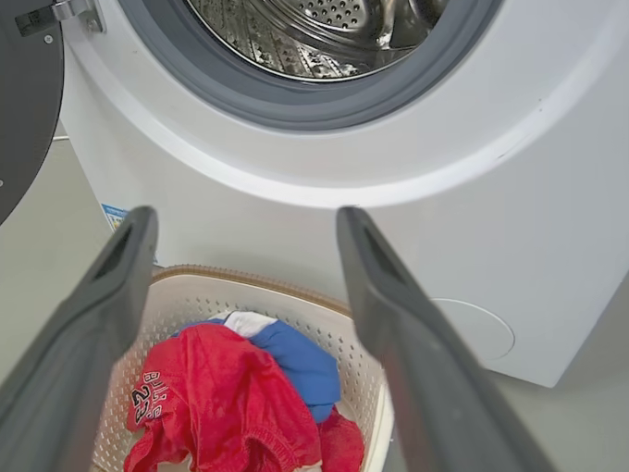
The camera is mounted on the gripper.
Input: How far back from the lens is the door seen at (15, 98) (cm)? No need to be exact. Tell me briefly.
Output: I'd estimate 38 centimeters.
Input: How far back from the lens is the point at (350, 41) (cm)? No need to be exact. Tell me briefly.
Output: I'd estimate 75 centimeters.
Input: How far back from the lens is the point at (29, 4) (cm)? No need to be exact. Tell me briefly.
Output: I'd estimate 36 centimeters.
